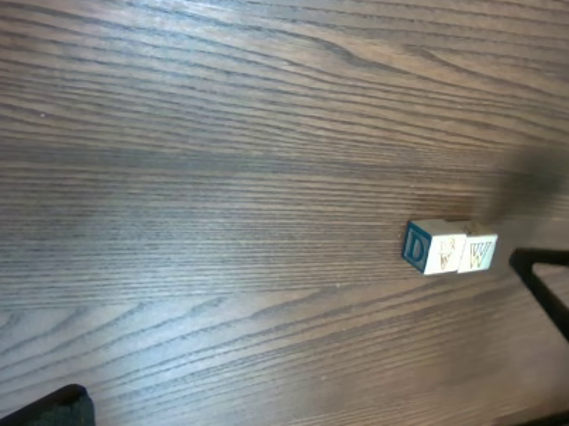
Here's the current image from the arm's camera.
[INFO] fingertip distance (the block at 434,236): 227 millimetres.
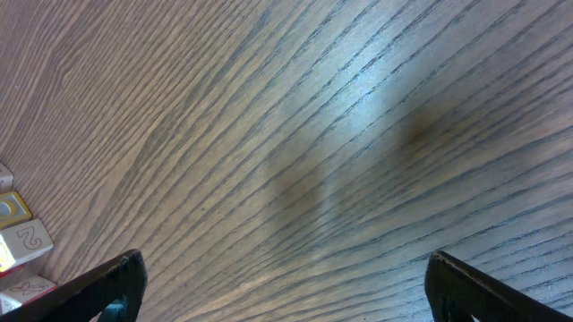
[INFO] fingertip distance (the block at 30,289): 303 millimetres.
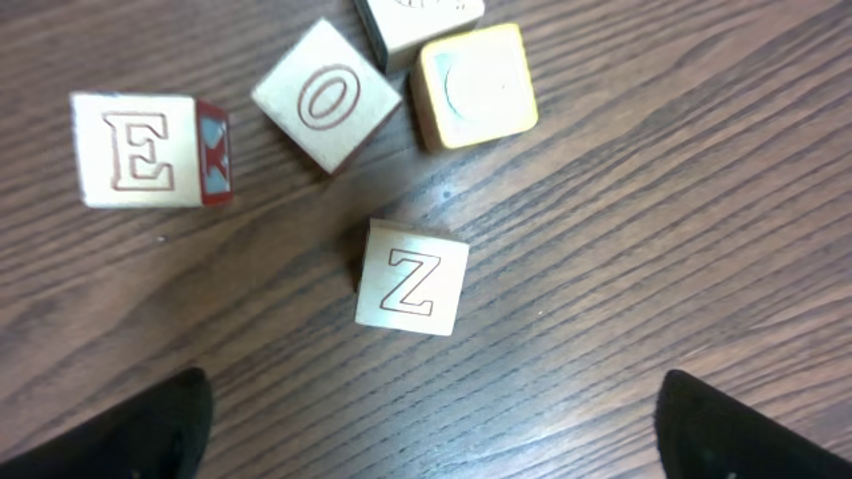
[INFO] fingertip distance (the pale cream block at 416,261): 43 millimetres.
